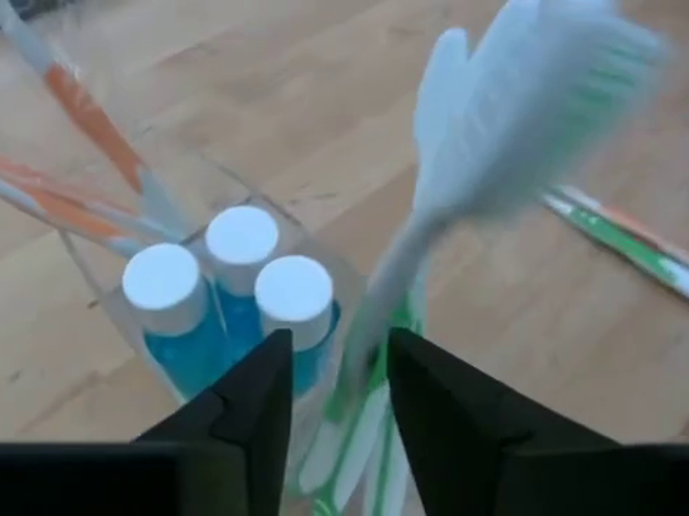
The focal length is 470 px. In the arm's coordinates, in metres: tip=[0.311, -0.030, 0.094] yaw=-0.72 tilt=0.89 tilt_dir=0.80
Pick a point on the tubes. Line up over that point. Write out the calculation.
Tubes: pixel (240, 265)
Where the gripper would land: (302, 435)
Gap right in the picture: about -0.025 m
Gap up in the picture: about 0.027 m
Picture right, in the arm's axes = (cos(yaw), sin(yaw)) = (cos(-0.72), sin(-0.72)) = (0.752, -0.659)
Picture up, in the arm's axes = (-sin(yaw), cos(yaw)) = (0.659, 0.752)
Move = gap right * picture right + gap up * picture up = -0.025 * (0.752, -0.659) + 0.027 * (0.659, 0.752) = (-0.001, 0.037) m
Target = tip + move = (0.311, -0.030) + (-0.001, 0.037) = (0.310, 0.007) m
Distance to move = sqrt((-0.001)^2 + 0.037^2) = 0.037 m
Lined up to begin with (within 0.02 m)? 0.037 >= 0.02, so no
